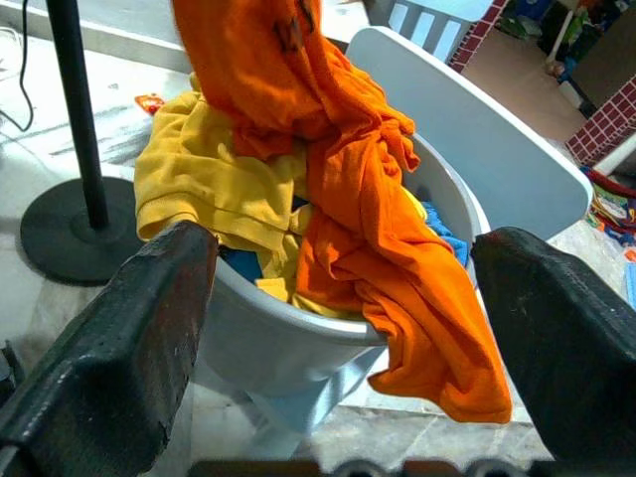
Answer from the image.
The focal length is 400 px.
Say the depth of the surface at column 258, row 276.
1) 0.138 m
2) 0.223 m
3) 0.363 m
3)
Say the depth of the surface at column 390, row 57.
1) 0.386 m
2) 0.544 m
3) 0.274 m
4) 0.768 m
2)
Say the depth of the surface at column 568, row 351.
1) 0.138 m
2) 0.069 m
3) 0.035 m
2)
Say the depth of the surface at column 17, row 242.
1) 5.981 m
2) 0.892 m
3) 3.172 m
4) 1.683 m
2)
